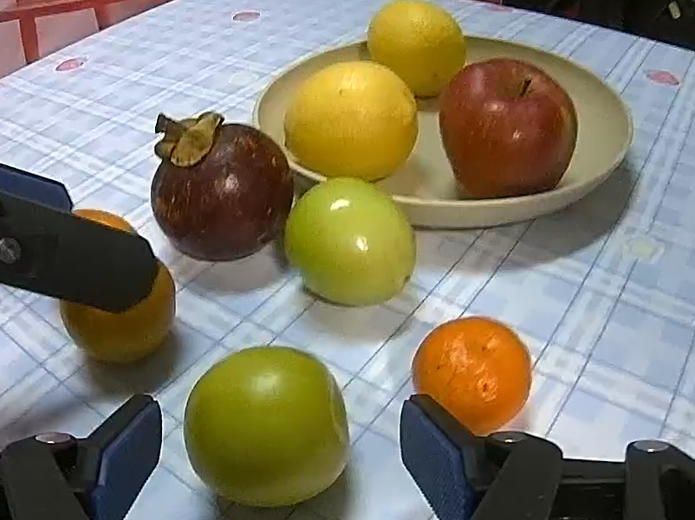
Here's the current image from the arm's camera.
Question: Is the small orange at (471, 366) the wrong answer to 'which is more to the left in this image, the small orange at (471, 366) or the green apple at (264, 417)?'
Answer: yes

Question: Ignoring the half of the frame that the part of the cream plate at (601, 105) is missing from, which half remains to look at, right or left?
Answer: right

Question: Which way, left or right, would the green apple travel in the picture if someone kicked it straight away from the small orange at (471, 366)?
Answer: left

